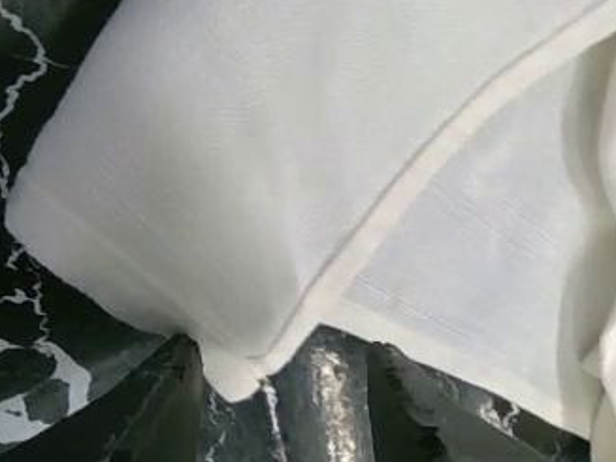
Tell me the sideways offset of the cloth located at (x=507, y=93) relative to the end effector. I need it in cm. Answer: I'd say 5 centimeters to the right.
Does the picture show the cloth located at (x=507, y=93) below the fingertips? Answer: No.
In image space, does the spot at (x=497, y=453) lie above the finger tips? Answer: No.
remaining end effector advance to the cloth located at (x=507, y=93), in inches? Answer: That'd be 3 inches.
